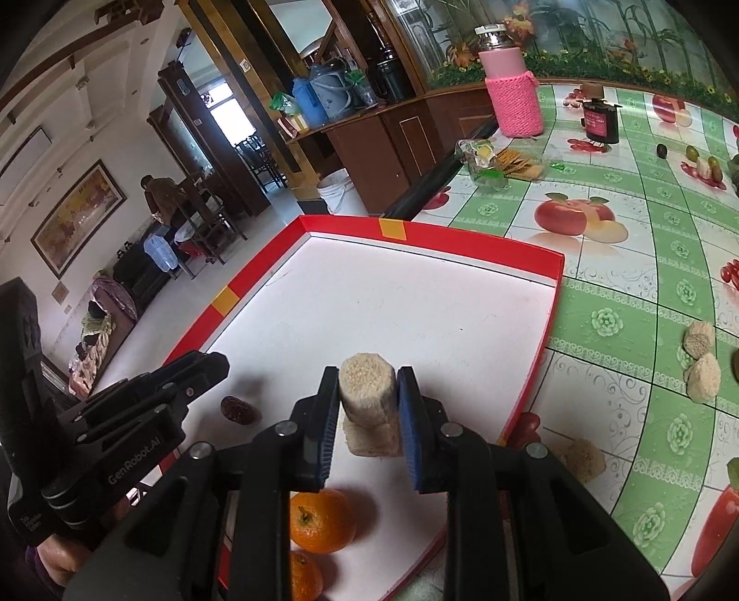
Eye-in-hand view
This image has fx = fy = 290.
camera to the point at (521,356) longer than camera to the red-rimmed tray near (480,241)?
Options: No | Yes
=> No
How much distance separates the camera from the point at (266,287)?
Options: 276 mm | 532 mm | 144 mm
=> 276 mm
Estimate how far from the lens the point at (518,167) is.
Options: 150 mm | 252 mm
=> 252 mm
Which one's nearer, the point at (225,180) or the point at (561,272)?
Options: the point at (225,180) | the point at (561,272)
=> the point at (561,272)
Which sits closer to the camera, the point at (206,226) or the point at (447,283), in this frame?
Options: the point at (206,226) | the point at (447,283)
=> the point at (447,283)
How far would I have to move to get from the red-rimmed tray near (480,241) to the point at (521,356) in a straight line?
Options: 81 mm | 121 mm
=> 81 mm
